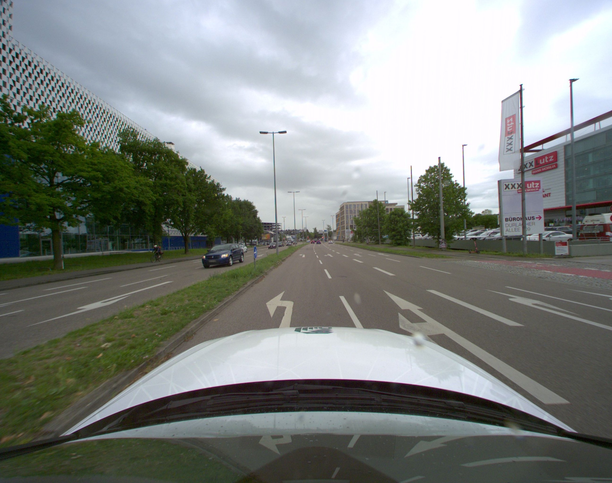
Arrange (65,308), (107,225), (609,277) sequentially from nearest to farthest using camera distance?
(65,308), (609,277), (107,225)

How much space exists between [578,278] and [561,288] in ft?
9.33

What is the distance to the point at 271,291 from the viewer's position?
22.8 feet

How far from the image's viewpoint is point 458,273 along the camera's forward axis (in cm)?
1030

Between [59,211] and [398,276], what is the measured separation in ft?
82.9

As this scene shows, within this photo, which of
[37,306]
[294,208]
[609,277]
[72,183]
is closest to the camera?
[37,306]

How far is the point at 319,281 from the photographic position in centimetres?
875

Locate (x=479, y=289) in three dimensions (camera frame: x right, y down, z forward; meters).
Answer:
(5.18, 1.50, 7.02)

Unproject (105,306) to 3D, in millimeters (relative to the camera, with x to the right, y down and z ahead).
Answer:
(-5029, 1623, 5624)

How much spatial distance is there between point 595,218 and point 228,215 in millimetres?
59279

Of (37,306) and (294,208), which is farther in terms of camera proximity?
(294,208)

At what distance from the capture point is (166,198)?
26.4 m

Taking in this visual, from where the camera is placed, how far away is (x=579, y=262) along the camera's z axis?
1190cm

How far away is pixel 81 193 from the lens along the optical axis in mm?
17553

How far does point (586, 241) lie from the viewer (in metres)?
17.4

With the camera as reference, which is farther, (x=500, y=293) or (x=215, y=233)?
(x=215, y=233)

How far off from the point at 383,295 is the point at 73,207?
78.1 ft

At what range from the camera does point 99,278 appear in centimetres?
1314

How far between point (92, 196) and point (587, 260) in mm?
35375

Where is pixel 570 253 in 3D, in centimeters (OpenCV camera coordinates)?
(1600, 83, 1409)

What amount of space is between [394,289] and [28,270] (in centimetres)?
2651

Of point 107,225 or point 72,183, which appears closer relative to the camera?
point 72,183

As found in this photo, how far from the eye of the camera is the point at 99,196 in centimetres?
1735
